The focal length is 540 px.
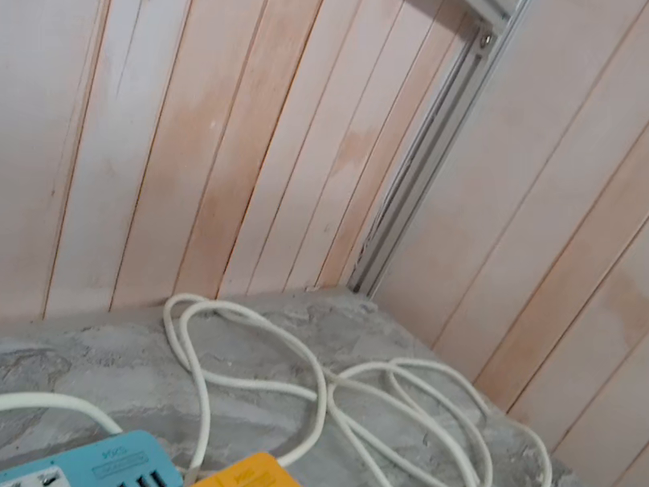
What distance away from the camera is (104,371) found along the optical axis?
1.286 feet

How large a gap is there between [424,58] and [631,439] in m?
0.483

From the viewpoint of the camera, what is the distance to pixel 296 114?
562 mm

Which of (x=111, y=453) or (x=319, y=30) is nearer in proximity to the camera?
(x=111, y=453)

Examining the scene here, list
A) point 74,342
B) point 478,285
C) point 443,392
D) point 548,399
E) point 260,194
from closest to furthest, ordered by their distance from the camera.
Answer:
1. point 74,342
2. point 260,194
3. point 443,392
4. point 548,399
5. point 478,285

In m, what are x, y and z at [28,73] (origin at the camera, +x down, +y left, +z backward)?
(-0.104, 0.197, -0.354)

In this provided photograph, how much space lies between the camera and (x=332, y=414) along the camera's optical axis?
0.449 metres

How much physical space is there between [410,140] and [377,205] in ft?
0.303

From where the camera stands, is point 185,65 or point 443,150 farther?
point 443,150

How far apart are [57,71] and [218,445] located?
0.887 feet

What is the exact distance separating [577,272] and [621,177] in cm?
11.1

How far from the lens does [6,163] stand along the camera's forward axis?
36.8cm

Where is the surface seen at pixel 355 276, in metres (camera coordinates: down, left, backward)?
(0.048, -0.043, -0.807)

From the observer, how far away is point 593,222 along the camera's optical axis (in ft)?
2.168

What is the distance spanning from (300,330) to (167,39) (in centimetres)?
30.4

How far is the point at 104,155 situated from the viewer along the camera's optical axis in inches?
16.54

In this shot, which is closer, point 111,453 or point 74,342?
point 111,453

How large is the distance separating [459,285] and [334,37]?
0.358 metres

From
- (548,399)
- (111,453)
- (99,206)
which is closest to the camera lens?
(111,453)

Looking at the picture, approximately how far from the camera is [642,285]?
0.632m

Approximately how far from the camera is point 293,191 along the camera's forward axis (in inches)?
24.32

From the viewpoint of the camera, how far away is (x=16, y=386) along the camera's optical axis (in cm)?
34.3

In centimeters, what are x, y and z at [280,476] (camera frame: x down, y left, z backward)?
(13.6, 2.8, -32.5)
